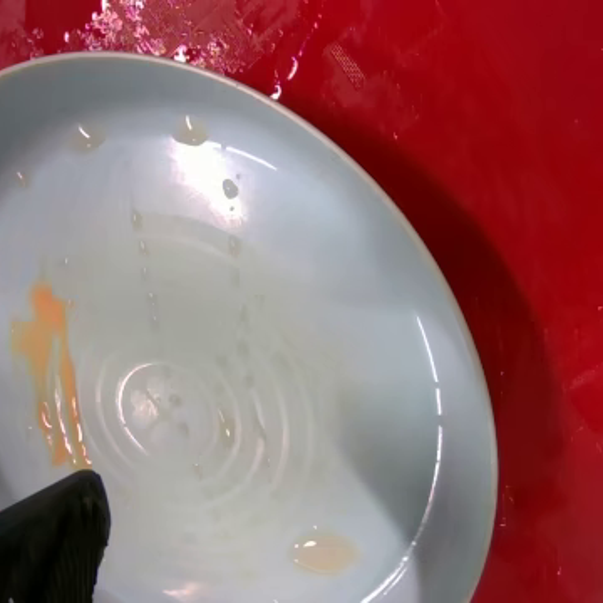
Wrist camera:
Relative to the gripper, how far over to the left or right is the plate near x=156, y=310 in centimetres? Return JSON. Use signs: + is right.
Answer:
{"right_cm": -5.9}
Up-down offset from the TCP line to the plate, per the wrist camera in centimetres? Return JSON. Use signs: + is down.
Answer:
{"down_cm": -0.6}
